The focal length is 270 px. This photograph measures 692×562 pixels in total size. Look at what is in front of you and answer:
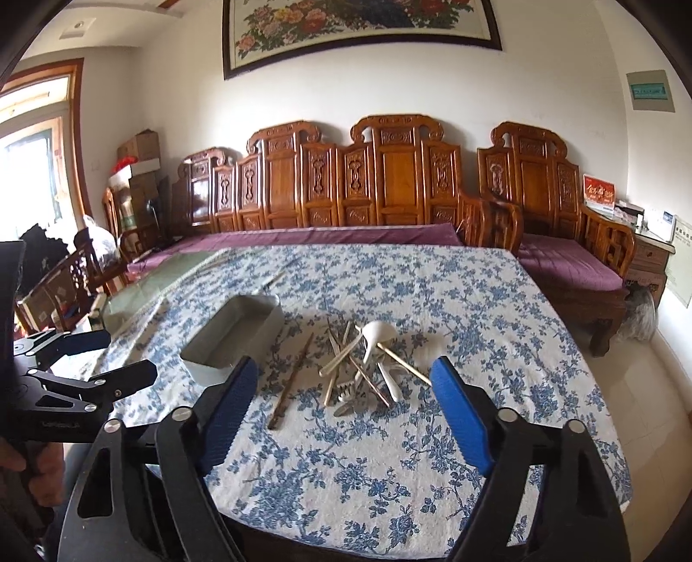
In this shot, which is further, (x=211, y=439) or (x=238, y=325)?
(x=238, y=325)

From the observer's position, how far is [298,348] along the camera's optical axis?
449 mm

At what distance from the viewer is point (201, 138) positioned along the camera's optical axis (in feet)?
5.05

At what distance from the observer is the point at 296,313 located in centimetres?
54.5

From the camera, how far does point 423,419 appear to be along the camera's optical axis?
30.4 centimetres

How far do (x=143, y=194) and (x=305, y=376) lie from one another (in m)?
2.09

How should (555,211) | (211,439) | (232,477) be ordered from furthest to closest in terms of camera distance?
(555,211)
(232,477)
(211,439)

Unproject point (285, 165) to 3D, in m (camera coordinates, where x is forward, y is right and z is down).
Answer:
(1.473, -0.364, -0.774)

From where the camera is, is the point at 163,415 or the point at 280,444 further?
the point at 163,415

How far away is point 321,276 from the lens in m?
0.69

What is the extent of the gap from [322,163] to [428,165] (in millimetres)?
604

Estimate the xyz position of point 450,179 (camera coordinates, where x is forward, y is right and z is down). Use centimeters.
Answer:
(126.8, 57.1, -60.9)

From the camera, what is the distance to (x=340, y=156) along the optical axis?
138.3 cm

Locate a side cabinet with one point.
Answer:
[649, 255]

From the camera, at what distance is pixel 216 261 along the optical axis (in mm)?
867

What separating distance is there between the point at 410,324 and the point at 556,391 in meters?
0.29

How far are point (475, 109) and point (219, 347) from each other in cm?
162.6

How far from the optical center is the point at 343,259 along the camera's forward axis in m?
0.77
